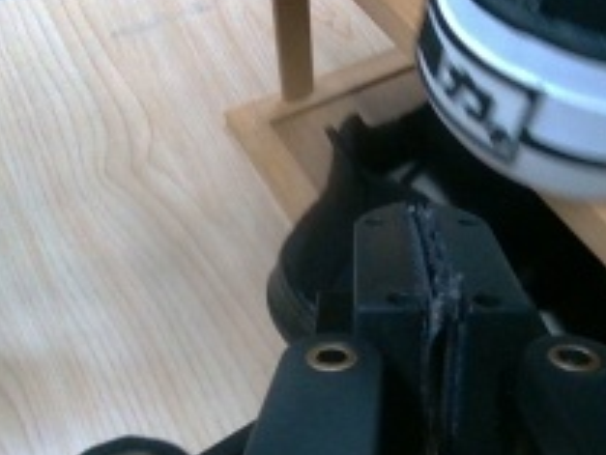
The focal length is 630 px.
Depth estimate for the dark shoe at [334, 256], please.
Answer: 24 cm
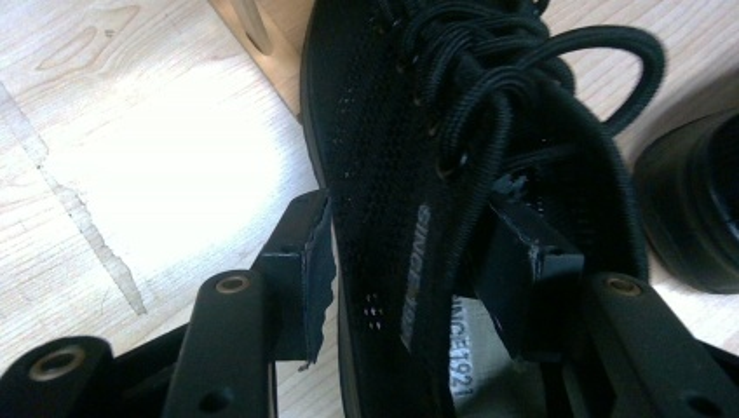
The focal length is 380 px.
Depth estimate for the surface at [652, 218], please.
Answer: 18 cm
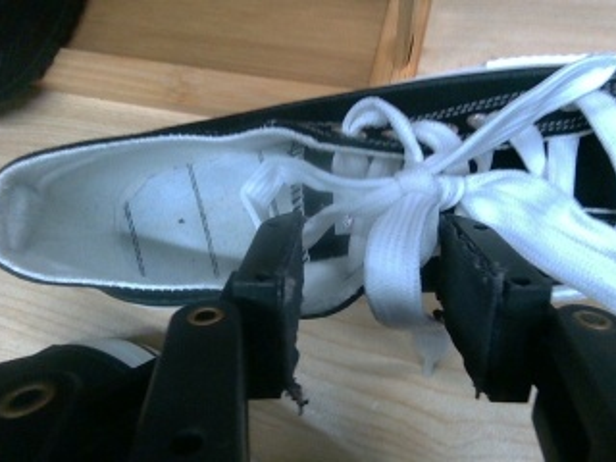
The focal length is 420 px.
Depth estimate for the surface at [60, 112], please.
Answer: 22 cm
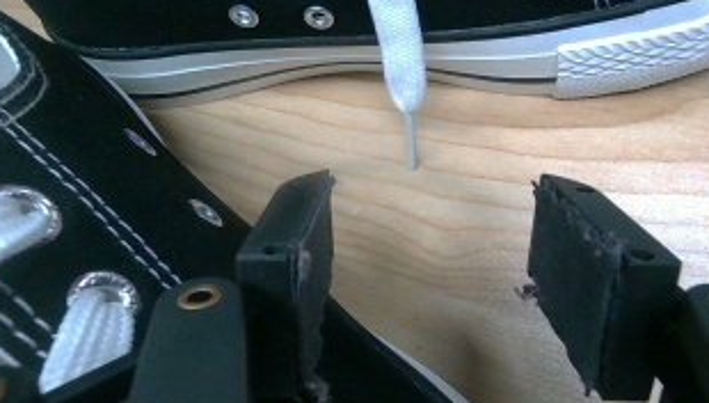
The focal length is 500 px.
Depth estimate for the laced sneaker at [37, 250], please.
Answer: 9 cm
